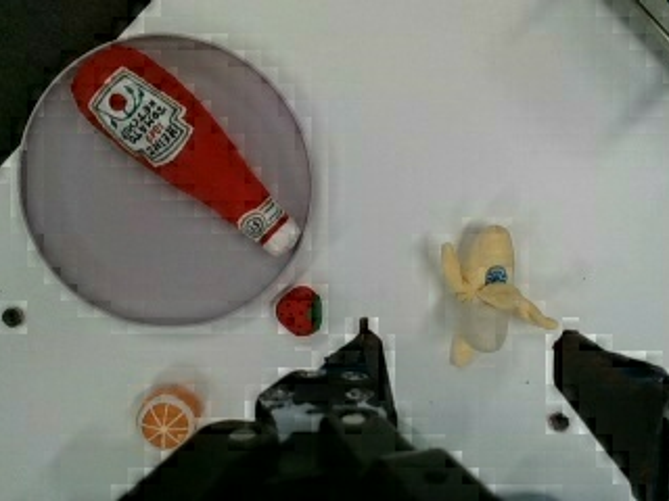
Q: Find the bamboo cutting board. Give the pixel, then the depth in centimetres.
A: I can't answer that: there isn't a bamboo cutting board in the photo.
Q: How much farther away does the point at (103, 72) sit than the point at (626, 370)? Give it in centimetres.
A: The distance from the camera to the point at (103, 72) minus the distance to the point at (626, 370) comes out to 37 cm.
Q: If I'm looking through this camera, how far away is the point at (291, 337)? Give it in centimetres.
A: The camera sees the point at (291, 337) at a depth of 58 cm.
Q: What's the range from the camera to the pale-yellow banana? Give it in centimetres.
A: As far as I can tell, the pale-yellow banana is 57 cm from the camera.
